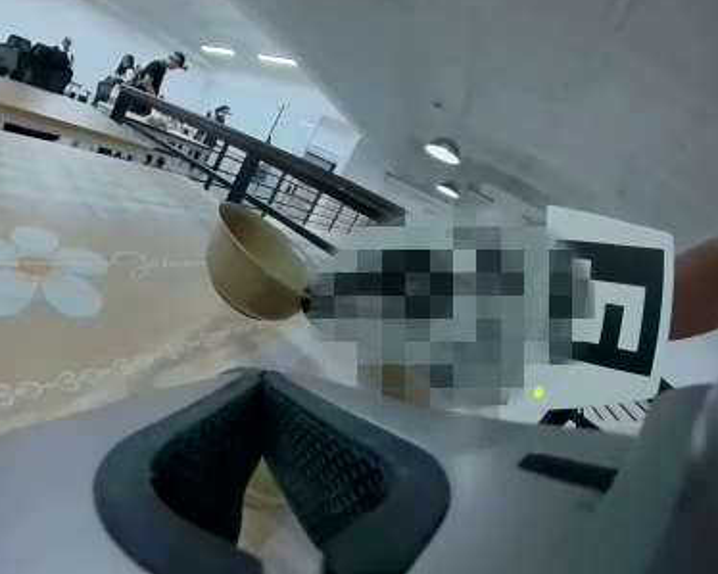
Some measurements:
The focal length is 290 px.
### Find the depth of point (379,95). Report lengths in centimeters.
383 centimeters.

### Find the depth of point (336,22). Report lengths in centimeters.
237 centimeters.

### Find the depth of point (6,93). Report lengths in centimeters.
48 centimeters.

